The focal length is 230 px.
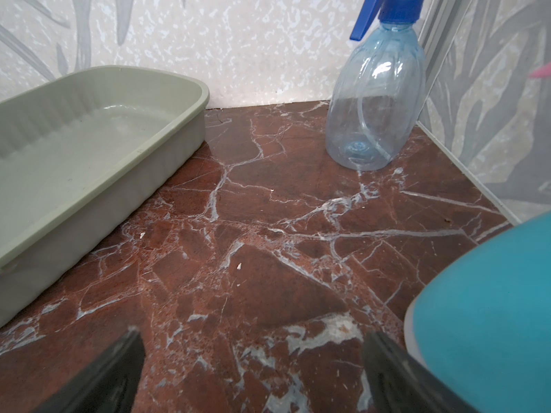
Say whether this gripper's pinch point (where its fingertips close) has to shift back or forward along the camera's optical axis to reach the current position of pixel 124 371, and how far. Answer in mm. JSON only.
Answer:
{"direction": "back", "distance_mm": 18}

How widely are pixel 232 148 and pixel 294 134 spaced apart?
0.090 meters

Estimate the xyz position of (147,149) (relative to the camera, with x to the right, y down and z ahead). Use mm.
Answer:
(-116, -48, 199)

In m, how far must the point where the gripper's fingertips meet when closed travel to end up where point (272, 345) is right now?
0.074

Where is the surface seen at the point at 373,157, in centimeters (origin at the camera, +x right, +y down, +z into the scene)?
(10.4, -4.9, 26.3)

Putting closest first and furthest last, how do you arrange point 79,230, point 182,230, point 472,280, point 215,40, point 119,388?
point 119,388, point 472,280, point 79,230, point 182,230, point 215,40

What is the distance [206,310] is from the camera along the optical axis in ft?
0.561

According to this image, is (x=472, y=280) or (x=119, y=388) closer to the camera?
(x=119, y=388)

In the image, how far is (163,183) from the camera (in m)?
0.256

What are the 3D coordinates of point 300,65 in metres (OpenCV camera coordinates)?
(0.039, -0.221, 0.396)

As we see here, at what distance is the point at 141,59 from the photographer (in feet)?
1.171

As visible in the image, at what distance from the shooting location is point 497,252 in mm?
116

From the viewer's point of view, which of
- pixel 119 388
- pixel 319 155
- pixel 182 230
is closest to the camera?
pixel 119 388

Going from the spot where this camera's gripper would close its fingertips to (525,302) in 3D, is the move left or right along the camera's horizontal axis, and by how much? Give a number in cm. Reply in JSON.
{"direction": "right", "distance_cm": 10.3}

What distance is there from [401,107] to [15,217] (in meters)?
0.402

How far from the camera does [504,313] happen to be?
0.104 meters

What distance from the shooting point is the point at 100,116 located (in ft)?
1.177

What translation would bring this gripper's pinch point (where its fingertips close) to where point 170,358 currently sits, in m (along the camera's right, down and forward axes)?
(-0.062, 0.045, 0.055)

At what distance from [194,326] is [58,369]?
9.3 cm

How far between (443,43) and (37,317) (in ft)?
1.863

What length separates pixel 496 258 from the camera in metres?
0.114

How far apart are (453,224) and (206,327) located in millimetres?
231

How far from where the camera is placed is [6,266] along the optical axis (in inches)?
5.18

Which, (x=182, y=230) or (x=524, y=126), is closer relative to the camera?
(x=182, y=230)

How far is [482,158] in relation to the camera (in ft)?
1.104

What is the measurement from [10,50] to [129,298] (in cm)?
44.1

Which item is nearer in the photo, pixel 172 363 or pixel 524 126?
pixel 172 363
